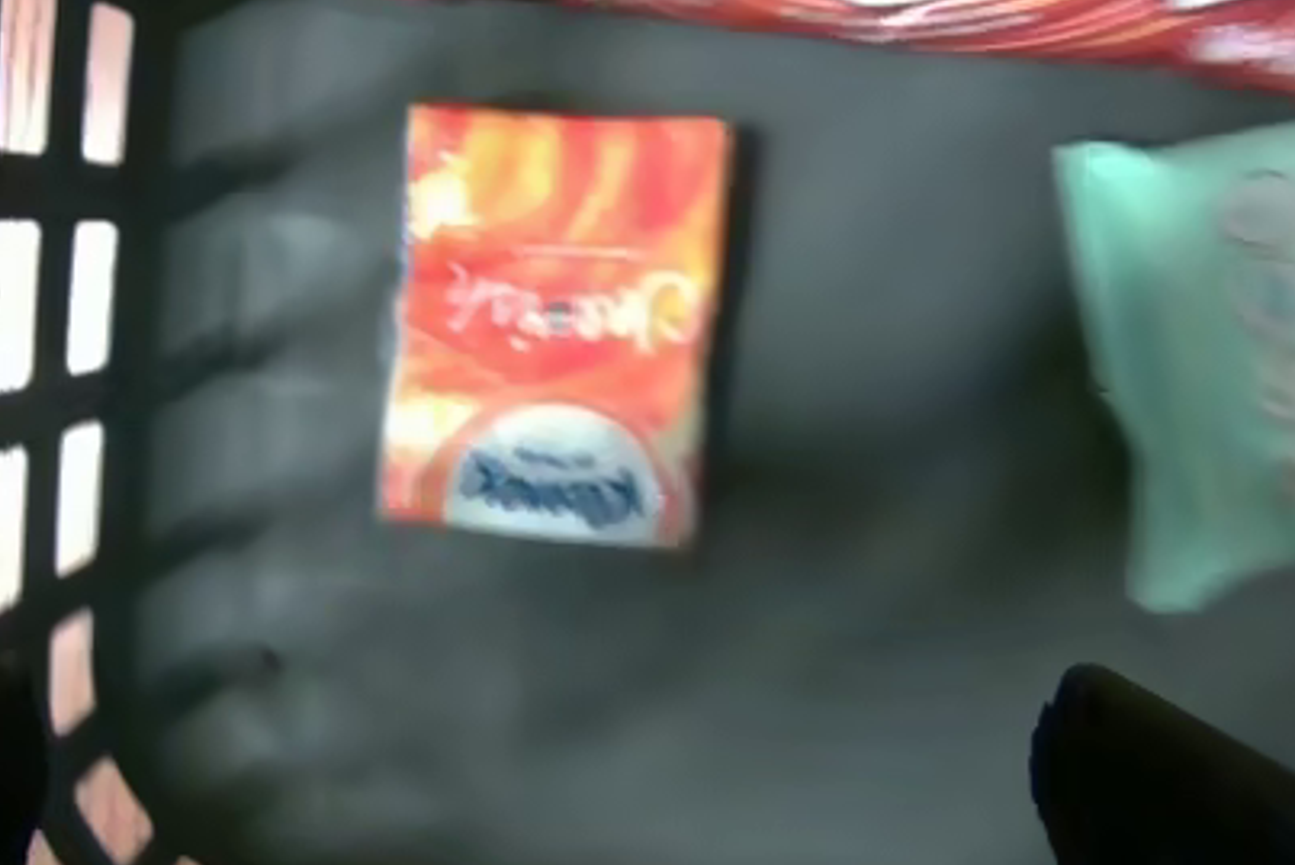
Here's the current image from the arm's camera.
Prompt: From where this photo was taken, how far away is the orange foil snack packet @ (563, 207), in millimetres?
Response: Approx. 168 millimetres

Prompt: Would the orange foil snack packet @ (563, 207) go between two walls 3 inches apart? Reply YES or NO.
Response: YES

